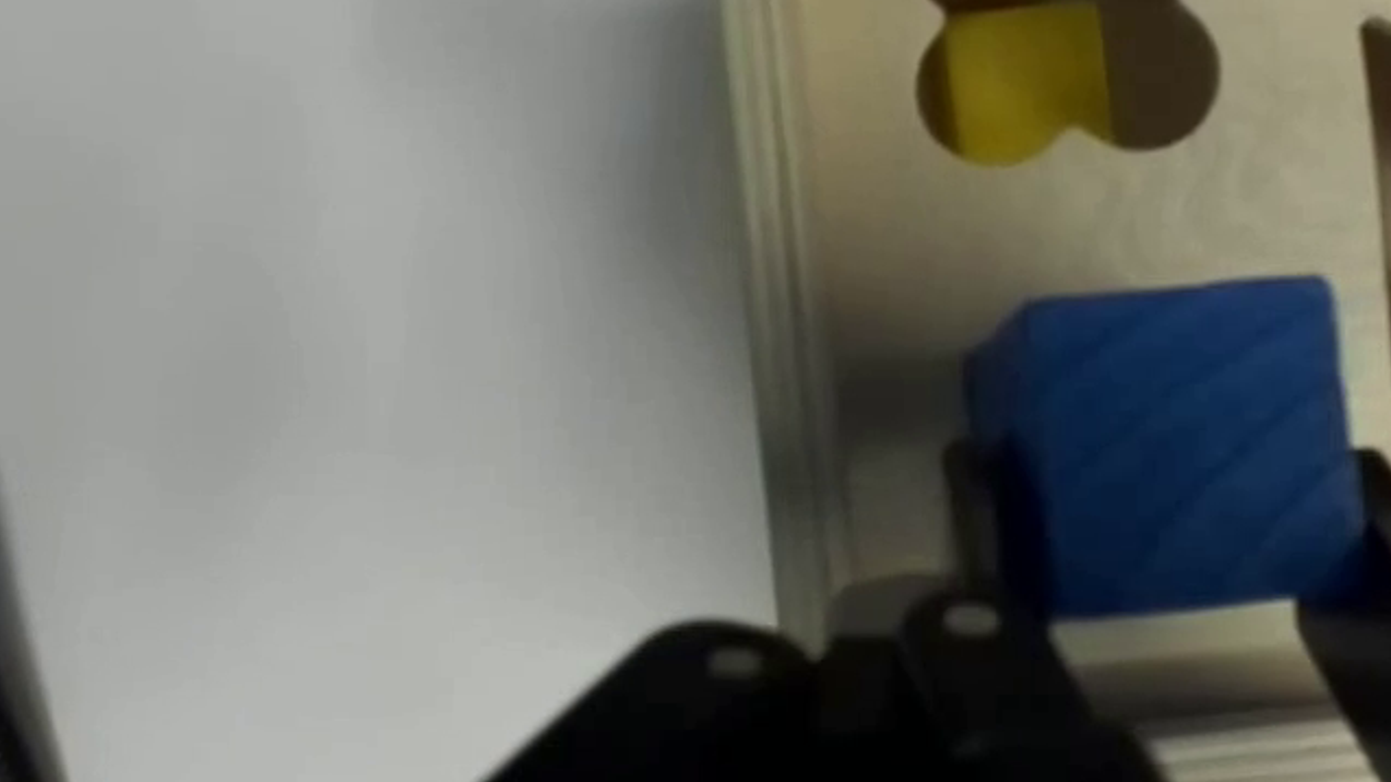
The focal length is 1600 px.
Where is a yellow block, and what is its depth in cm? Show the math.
Location: (1025, 60)
Endpoints: (949, 92), (1106, 74)
Apparent span = √((1106 − 949)² + (92 − 74)²) = 158 px
Actual span ≈ 2.1 cm
Depth = focal length × actual span ÷ apparent span = 1600 × 2.1 ÷ 158 = 21.3 cm
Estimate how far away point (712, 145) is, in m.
0.333
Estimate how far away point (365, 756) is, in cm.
32.7
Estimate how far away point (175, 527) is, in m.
0.327
